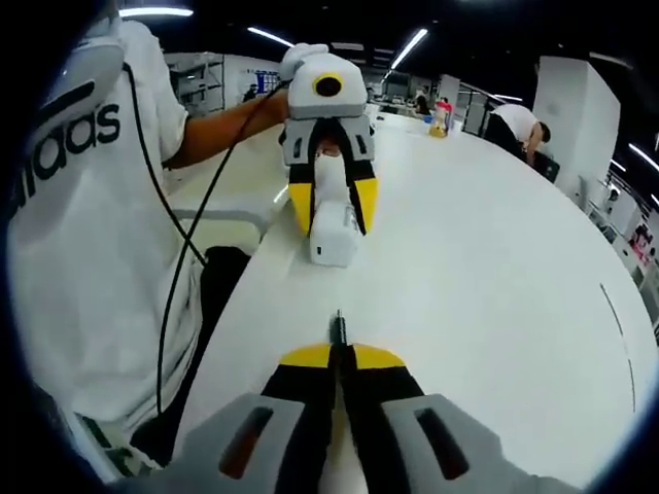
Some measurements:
> How far apart are the surface at (356, 294) and the surface at (394, 220) in real space, point to point? Measure in mm. Leave out the unit.
116
> Tell which is farther away: the surface at (356, 294) or the surface at (418, 198).
surface at (418, 198)
> Estimate the distance from the camera to the surface at (357, 184). Measure in mm. Leave out the unit.
189
> distance the surface at (418, 198) and the surface at (262, 379)
Measure in mm. Leave out the unit.
290
> So how far away from us is the surface at (352, 320) in this picture? Measure in mm. Leave out the unit.
145
> How far away from the viewer does the surface at (409, 91) sit? Measure in mm. Leave out the unit.
4882
> Estimate depth: the surface at (394, 220). Measure in mm. Leave out the unit.
242
> Estimate how far from the lens the surface at (262, 379) is. Measure in mm. Leave out the unit.
108
